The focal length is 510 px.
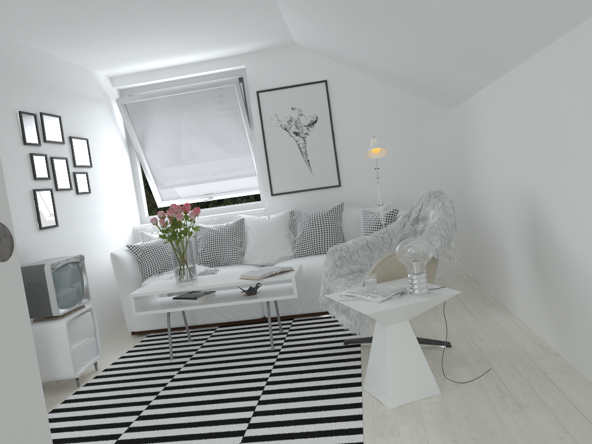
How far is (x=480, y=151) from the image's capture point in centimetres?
403

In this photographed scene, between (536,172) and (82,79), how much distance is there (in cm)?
399

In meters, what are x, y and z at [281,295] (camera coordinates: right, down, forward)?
(-0.10, 0.51, 3.58)

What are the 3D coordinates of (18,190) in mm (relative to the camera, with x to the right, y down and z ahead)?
(-1985, -225, 3663)

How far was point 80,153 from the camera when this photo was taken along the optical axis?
4.55 m

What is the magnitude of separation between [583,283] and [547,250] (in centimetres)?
44

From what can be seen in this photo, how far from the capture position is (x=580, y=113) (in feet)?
7.22

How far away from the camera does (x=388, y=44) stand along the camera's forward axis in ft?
11.9

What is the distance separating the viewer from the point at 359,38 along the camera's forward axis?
3.80 metres

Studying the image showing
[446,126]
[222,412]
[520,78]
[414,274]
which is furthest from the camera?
[446,126]

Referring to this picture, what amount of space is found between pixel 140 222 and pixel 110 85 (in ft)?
4.80

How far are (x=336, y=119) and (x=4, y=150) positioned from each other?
9.65 feet

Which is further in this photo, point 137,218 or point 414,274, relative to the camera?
point 137,218

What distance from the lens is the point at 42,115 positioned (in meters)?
4.03

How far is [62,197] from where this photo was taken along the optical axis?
4202mm

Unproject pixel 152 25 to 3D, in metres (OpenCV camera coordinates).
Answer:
(-1.10, -1.51, 3.95)

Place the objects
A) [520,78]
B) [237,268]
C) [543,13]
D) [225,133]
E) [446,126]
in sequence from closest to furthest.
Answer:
1. [543,13]
2. [520,78]
3. [237,268]
4. [446,126]
5. [225,133]

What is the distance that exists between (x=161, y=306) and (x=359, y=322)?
5.19 ft

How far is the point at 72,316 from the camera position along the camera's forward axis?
339 cm

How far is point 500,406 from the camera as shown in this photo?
7.71ft

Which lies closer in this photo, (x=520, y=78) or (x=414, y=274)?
(x=414, y=274)

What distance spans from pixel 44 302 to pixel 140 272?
54.6 inches

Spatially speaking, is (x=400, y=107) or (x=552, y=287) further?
(x=400, y=107)
